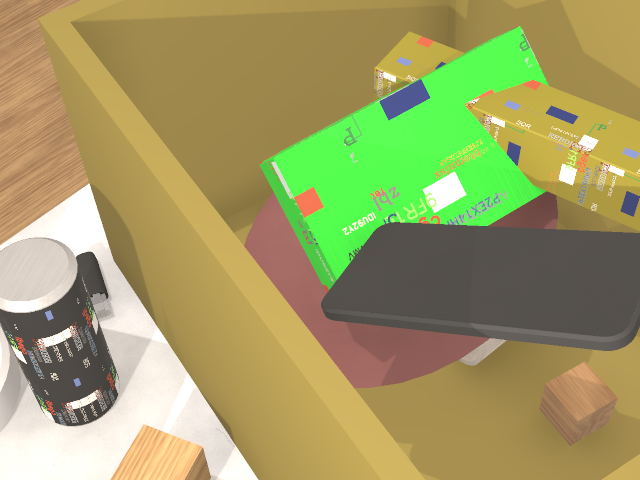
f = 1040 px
Input: Which is farther from the spot the photo was taken from, the box located at (406, 159) or the phone located at (495, 284)? Reply in plain English.
Output: The box is further away.
Input: Which object lies further away from the lens, the block located at (577, 403) or the spot at (52, 190)? Reply in plain English.
Output: It's the spot at (52, 190).
Input: Determine the distance from the phone located at (495, 284) to the plug located at (94, 283). (Unit: m) Reply in plain English.
Output: The distance is about 0.334 m.
Input: Please give distance of the box located at (406, 159) from the spot at (91, 88). (Unit: m) Reply in plain English.
Output: 0.175 m or so.
Input: From the camera's point of view, is the plug located at (94, 283) or the spot at (424, 73) farther away? Reply in plain English.
Output: The plug located at (94, 283) is deeper.
Input: Nearer to camera: the spot at (625, 337), or the spot at (390, 134)? Reply in plain English.
Output: The spot at (625, 337) sits closer.
